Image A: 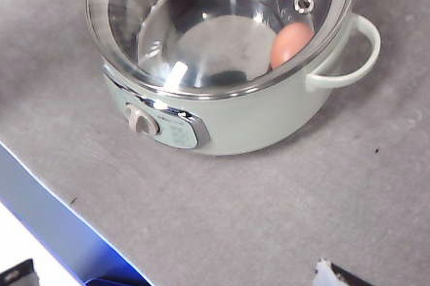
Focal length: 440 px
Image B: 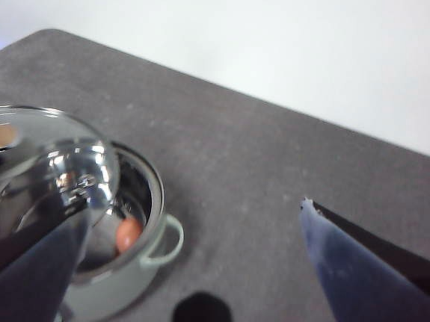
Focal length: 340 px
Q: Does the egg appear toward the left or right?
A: Left.
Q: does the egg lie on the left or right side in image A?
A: Right.
